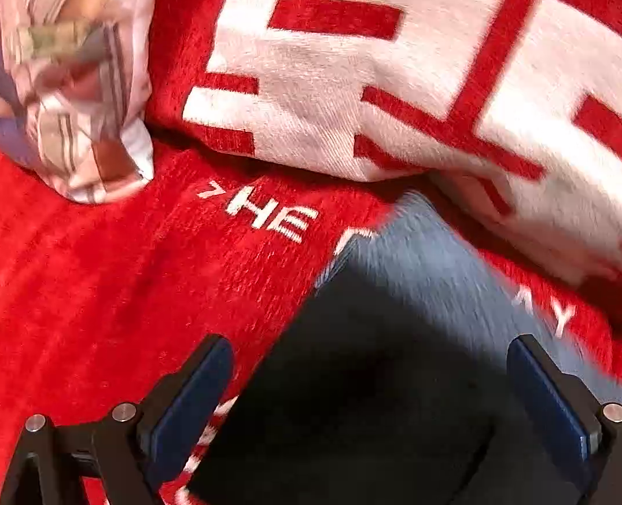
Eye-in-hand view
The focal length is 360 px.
Camera-to-pixel column 217, row 162 range? (Unit: cm) Number only. 24.5
Is pixel column 153, row 284 farther from the camera than pixel column 376, row 105? Yes.
Which has the larger distance to the camera, pixel column 203, row 301 or pixel column 451, row 375? pixel column 203, row 301
What is the distance between the camera and pixel column 436, row 371? (Unit: cm) Number only. 17.7
the depth at pixel column 272, row 321? (Unit: cm) Number only. 20.1
Pixel column 376, row 105 from pixel column 153, row 284, distance? (Unit: cm) Number only. 16.4
